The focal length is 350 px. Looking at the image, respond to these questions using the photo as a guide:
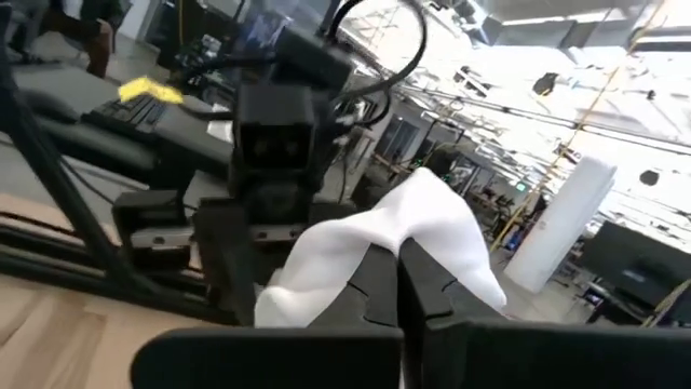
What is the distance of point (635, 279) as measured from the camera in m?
2.166

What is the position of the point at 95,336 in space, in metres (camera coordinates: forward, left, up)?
(0.411, 0.301, -0.168)

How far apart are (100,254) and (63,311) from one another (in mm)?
82

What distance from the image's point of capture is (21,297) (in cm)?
41.0

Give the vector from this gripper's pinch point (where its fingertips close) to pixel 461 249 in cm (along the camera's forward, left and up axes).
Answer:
(0.4, -2.7, 0.1)

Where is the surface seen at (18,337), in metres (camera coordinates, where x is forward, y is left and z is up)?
(0.367, 0.350, -0.150)

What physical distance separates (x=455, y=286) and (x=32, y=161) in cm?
45.3

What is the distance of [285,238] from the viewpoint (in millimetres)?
233

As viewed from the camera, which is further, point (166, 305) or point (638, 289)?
point (638, 289)

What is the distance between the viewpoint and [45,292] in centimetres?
43.2

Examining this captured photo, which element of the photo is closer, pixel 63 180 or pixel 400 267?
pixel 400 267

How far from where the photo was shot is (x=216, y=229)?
0.688ft

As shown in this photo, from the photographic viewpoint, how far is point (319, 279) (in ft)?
0.359

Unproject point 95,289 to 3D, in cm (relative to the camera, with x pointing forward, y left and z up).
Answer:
(46.0, 33.7, -12.4)

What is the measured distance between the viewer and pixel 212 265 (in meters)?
0.211

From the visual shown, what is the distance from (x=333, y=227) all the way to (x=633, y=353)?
8.3cm

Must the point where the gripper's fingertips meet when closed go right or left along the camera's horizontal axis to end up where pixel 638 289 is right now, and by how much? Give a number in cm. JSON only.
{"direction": "right", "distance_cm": 179.3}

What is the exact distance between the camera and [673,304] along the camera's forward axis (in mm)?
1944

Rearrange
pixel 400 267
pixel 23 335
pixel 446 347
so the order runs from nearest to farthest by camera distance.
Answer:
1. pixel 446 347
2. pixel 400 267
3. pixel 23 335

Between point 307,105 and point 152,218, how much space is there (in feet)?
0.396

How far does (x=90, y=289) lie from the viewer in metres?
0.457

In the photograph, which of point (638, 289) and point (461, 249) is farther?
point (638, 289)

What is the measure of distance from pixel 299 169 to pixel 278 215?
0.113ft

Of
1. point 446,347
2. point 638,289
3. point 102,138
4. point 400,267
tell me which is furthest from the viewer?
point 638,289

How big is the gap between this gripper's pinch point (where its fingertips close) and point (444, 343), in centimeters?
5.4

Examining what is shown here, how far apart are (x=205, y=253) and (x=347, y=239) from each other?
13.8 cm

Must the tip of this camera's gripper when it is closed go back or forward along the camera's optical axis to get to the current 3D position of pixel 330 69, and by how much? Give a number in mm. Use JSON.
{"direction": "forward", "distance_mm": 149}
